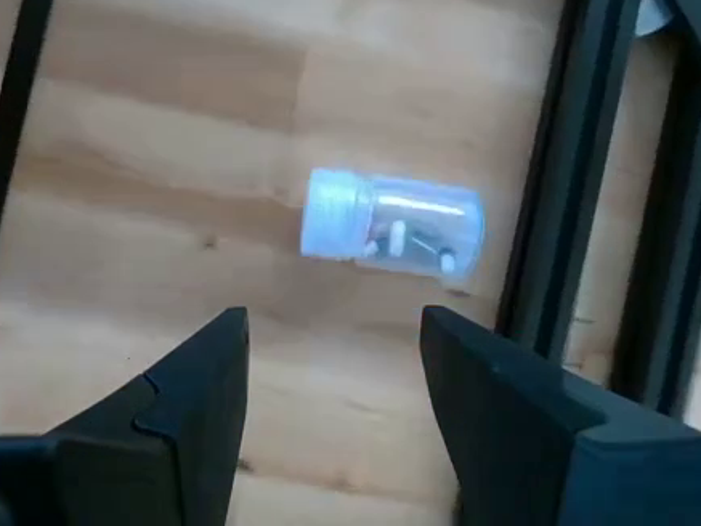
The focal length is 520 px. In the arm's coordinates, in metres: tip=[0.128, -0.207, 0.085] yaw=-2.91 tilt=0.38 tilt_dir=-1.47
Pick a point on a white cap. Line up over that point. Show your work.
White cap: pixel (339, 204)
Spot straight below the gripper: (307, 288)
Offset right in the image ≈ 0.010 m
Offset up in the image ≈ 0.033 m
Image right, in the arm's axes = (cos(yaw), sin(yaw)) = (cos(-2.91), sin(-2.91)) = (-0.973, -0.230)
Image up, in the arm's axes = (-sin(yaw), cos(yaw)) = (0.230, -0.973)
Move = offset right · image right + offset up · image up = 0.010 · (-0.973, -0.230) + 0.033 · (0.230, -0.973) = (-0.002, -0.034) m
New position = tip + move = (0.128, -0.207) + (-0.002, -0.034) = (0.126, -0.241) m
Length of the move = √((-0.002)² + (-0.034)²) = 0.034 m
Lined up already (within 0.02 m)? 0.034 ≥ 0.02, so no
